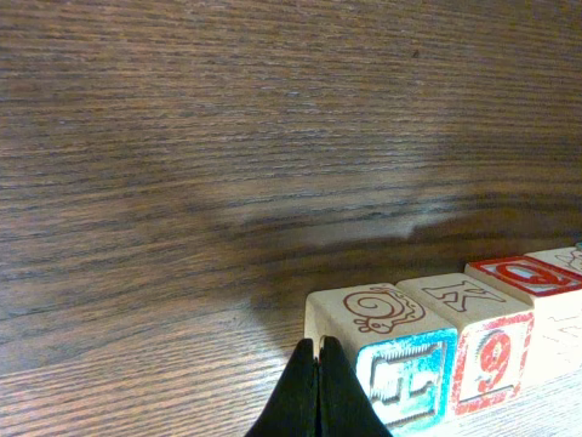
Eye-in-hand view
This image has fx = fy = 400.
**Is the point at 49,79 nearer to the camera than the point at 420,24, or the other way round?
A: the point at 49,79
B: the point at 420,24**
A

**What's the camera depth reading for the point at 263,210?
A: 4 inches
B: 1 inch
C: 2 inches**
A

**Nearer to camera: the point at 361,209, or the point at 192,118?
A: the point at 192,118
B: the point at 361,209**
A

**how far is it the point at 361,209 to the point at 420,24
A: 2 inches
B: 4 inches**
A

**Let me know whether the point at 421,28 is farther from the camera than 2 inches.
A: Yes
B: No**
A

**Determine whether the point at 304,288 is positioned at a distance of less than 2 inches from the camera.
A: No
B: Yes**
A

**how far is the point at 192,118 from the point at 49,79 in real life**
1 inch.

